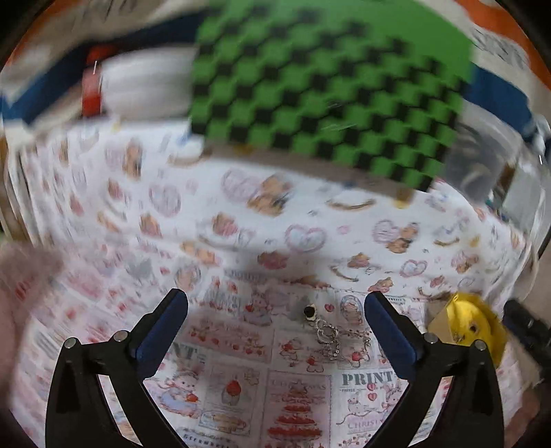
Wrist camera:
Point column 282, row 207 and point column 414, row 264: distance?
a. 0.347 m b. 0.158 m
b. 0.158 m
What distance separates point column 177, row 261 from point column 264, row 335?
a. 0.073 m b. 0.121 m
b. 0.121 m
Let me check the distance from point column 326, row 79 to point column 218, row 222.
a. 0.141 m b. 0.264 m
a. 0.141 m
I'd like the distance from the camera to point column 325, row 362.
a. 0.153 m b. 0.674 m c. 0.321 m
a. 0.153 m
